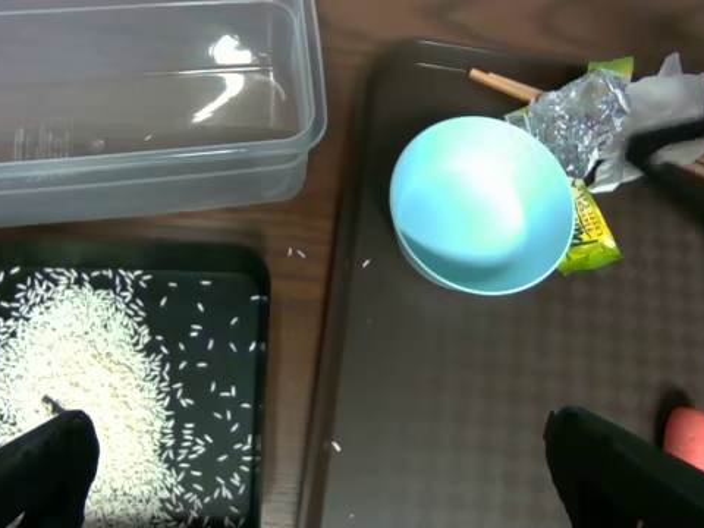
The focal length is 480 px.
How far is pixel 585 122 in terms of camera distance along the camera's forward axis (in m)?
0.333

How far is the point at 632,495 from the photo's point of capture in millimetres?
74

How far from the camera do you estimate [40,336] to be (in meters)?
0.301

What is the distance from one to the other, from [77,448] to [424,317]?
0.267 m

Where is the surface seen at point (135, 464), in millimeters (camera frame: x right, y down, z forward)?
(-135, 125, 288)

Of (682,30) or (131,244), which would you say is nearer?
(131,244)

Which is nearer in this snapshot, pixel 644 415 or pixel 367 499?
pixel 367 499

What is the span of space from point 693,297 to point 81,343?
43.0cm

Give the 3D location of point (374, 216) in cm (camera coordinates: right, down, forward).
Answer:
(1.6, -3.4, 34.7)

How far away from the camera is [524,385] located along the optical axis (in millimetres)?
328

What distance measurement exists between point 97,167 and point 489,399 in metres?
0.277

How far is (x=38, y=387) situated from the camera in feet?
0.963

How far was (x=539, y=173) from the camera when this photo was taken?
0.329 meters

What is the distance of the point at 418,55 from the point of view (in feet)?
1.271

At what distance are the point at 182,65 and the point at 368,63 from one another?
0.476 ft

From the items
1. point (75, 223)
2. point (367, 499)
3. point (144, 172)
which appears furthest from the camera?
point (75, 223)

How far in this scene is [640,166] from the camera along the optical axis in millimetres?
355

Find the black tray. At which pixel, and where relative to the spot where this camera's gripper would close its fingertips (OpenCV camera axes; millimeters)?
[233,264], offset (-75, -34, 231)
